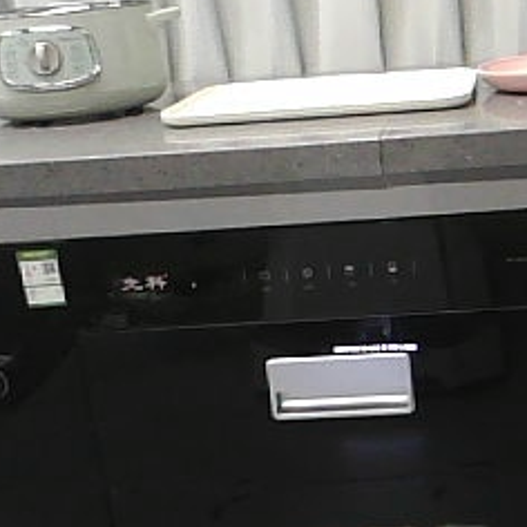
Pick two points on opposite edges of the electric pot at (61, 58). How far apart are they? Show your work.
Actual size: about 13.8 cm
Edges: (57, 6), (67, 117)
Apparent size = sqrt((67 - 57)^2 + (117 - 6)^2) = 111 px
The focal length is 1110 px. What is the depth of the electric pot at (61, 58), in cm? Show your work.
Depth = focal length * actual size / apparent size = 1110 * 13.8 / 111 = 138.0 cm
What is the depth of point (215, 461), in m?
1.311
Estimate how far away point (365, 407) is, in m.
1.276
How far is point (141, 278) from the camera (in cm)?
123.2
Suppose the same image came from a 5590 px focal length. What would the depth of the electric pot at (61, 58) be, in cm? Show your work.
Depth = focal length * actual size / apparent size = 5590 * 13.8 / 111 = 695.0 cm
